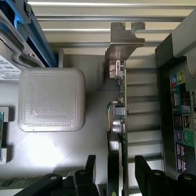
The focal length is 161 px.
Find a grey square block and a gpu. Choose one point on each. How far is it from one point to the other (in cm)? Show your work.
Grey square block: at (51, 100), depth ≈ 6.7 cm
Gpu: at (121, 118), depth ≈ 13.3 cm
Offset across the image ≈ 3.9 cm
Depth offset = 13.3 - 6.7 = 6.6 cm
Straight-line distance = √(offset across the image² + depth offset²) = √(3.9² + 6.6²) = 7.7 cm
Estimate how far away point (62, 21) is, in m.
0.226
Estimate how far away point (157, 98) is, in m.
0.225
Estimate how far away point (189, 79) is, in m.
0.172
